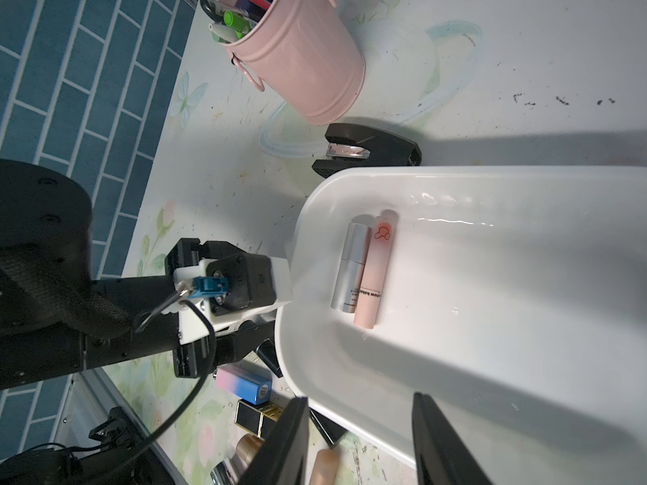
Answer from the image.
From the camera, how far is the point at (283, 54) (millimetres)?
242 millimetres

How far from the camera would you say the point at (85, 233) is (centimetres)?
14 centimetres

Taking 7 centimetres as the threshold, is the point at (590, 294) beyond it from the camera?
yes

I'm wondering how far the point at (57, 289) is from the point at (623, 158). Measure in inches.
13 inches

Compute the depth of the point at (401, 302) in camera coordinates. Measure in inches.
9 inches

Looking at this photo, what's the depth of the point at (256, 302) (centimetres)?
16 centimetres

